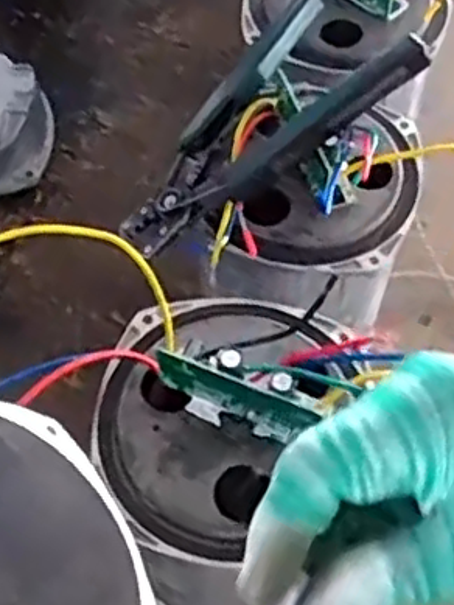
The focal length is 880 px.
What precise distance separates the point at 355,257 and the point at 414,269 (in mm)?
1250

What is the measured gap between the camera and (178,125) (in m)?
0.864

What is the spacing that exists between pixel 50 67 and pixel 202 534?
1.998 ft

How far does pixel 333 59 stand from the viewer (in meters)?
0.560

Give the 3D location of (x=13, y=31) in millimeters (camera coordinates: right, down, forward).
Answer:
(-219, -278, 884)

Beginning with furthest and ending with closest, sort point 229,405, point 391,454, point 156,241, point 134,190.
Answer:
point 134,190
point 156,241
point 229,405
point 391,454

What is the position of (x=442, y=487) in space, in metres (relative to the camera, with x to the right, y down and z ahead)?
(0.065, 0.056, 0.274)

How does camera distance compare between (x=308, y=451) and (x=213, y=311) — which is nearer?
(x=308, y=451)

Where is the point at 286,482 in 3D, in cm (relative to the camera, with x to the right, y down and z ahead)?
(1.8, 5.5, 27.5)

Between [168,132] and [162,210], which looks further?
[168,132]

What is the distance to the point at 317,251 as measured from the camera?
0.478 metres

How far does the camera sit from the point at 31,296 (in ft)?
2.385

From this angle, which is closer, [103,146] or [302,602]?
[302,602]

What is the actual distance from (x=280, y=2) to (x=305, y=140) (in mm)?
158

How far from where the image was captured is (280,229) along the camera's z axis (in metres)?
0.475

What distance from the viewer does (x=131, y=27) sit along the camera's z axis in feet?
3.027

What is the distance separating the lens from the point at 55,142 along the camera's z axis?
32.15 inches

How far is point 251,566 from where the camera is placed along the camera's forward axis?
0.905 feet

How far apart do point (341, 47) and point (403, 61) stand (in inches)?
4.88

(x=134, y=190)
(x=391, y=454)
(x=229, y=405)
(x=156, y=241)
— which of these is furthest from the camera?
(x=134, y=190)

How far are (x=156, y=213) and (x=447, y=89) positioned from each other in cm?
148.1

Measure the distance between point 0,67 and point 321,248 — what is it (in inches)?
16.84

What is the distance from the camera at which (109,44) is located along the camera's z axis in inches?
35.88
